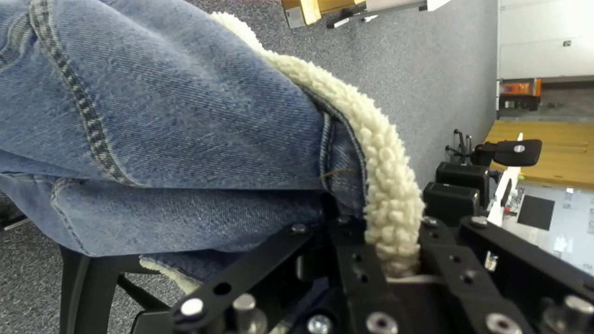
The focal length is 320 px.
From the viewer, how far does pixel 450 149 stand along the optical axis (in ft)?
14.780

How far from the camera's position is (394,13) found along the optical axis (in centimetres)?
291.7

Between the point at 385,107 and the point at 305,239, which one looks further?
the point at 385,107

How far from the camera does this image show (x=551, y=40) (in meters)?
5.317

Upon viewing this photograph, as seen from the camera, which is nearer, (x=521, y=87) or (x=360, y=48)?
(x=360, y=48)

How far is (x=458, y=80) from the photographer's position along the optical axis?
448.3cm

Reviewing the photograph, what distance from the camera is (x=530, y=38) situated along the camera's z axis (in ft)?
17.945

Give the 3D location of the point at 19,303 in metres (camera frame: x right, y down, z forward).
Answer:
(-0.997, 0.500, 1.163)

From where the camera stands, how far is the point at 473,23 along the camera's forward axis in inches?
183.58

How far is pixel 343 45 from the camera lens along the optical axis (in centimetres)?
240.9

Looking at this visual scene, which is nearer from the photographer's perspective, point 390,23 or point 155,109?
point 155,109

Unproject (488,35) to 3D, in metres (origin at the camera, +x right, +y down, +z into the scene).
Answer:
(3.295, -2.199, 5.326)

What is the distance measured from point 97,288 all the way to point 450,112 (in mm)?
4788

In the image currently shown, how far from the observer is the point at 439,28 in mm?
3749

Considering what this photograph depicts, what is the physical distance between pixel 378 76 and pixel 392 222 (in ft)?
9.722

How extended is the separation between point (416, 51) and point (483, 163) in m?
1.990

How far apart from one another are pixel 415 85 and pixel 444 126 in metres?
1.176

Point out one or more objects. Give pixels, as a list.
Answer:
- jacket (199, 102)
